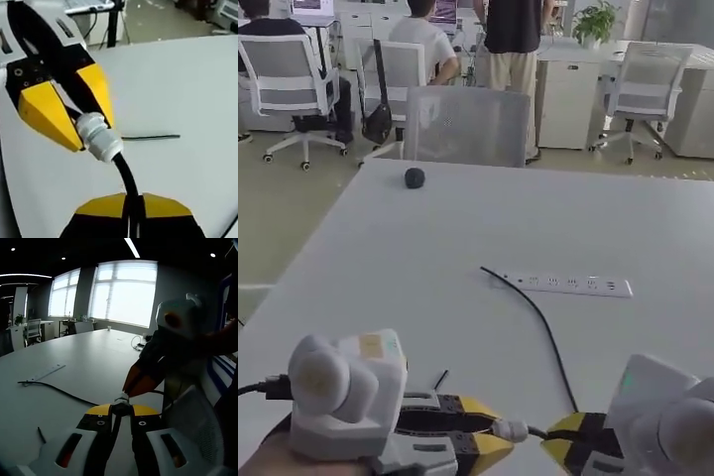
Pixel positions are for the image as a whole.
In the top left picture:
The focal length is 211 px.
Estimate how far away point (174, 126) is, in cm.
44.2
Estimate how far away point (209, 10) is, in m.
3.22
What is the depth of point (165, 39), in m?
2.51
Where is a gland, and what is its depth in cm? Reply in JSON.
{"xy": [99, 136], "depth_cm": 12.3}
